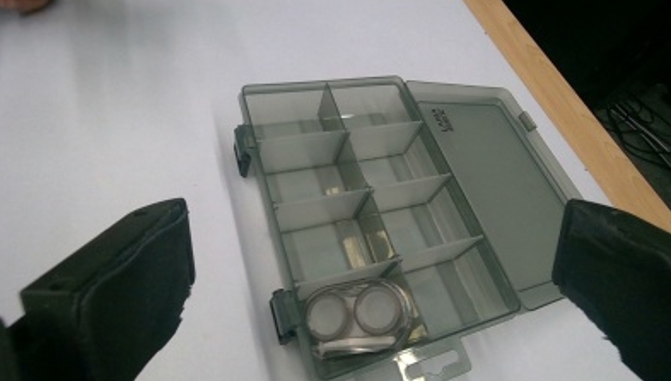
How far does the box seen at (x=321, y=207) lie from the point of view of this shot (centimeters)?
Approximately 23.9 cm.
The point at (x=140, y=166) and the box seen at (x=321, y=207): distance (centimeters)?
13.1 cm or so.
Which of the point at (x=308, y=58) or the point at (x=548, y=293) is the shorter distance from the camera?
That's the point at (x=548, y=293).
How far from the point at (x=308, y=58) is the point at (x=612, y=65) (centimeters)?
Best guess: 132.5 cm.
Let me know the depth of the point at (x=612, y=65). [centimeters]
The depth is 121.9 cm.
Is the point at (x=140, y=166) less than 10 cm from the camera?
no
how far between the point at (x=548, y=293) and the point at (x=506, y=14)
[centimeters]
Roughly 40.8 cm.
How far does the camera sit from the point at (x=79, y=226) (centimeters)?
The depth is 23.0 cm.
